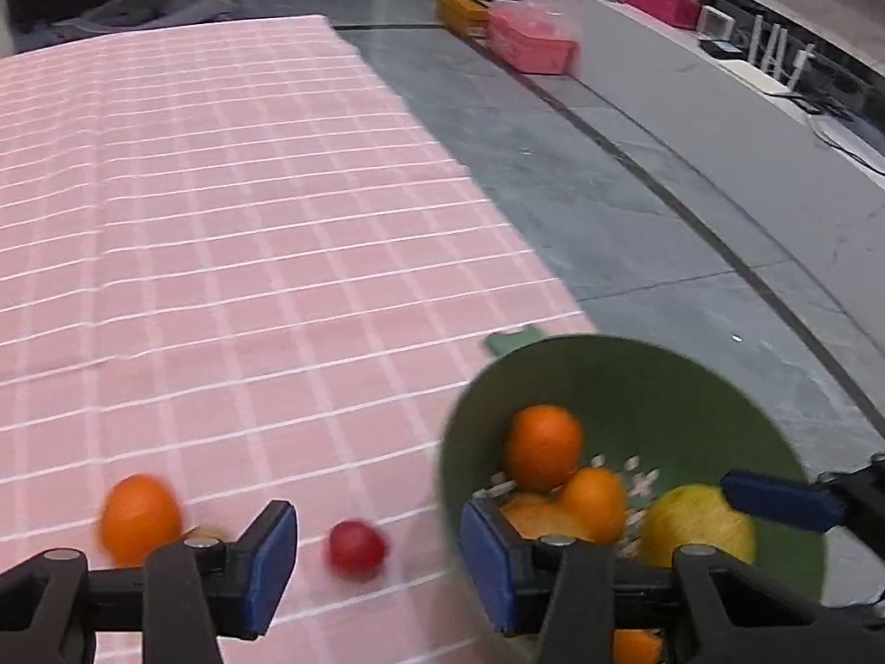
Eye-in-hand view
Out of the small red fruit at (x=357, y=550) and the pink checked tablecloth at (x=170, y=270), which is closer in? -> the small red fruit
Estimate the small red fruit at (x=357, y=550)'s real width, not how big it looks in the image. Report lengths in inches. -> 1.2 in
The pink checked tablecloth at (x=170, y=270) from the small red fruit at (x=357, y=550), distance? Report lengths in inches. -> 10.5 in
